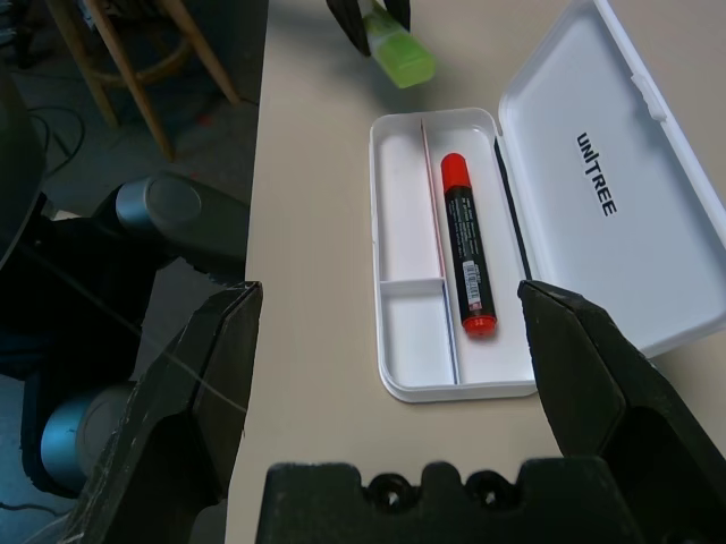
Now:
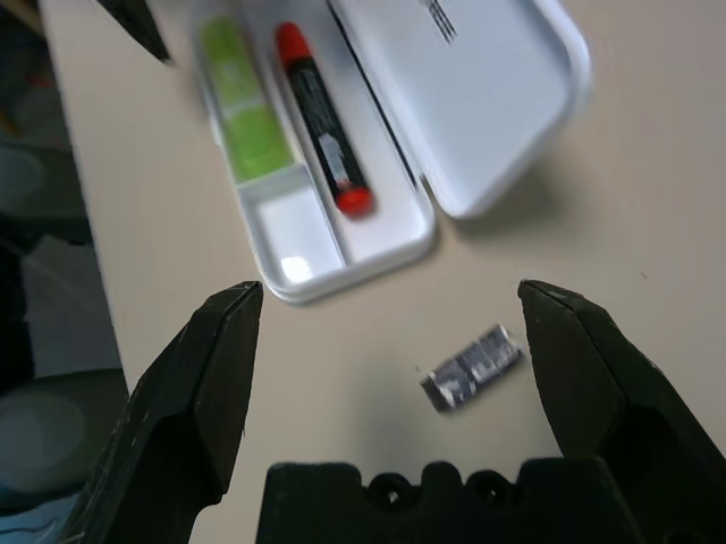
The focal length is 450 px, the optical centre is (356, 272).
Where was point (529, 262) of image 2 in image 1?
hidden
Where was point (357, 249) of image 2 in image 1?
[471, 371]
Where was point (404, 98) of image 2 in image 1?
[549, 249]
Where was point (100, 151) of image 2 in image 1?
[272, 215]
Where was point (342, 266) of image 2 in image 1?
[454, 383]
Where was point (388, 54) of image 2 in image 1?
[543, 208]
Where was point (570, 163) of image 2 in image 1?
[698, 354]
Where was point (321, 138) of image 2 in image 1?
[465, 262]
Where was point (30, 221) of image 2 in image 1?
[176, 243]
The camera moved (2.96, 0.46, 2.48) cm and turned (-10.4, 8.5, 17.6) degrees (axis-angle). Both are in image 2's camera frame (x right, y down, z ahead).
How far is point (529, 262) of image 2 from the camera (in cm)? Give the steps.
Same point in image 1: hidden, so can't triangulate
Depth by eye ≈ 20.8 cm
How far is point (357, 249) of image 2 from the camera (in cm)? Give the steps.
Same point in image 1: (471, 371)
Lens distortion: small
Corrected for the turn = (471, 371) rotated by (10.4, -8.5, -17.6) degrees = (413, 260)
Disparity in x = 413 - 357 = 56 px
Pixels from centre = 413 - 356 = 57 px
Depth = (focal length * move right - pixels from centre * move ahead) / disparity = (450 * 2.96 - 57 * 2.48) / 56 = (1332 - 141.36) / 56 = 1190.64 / 56 = 21.3 cm
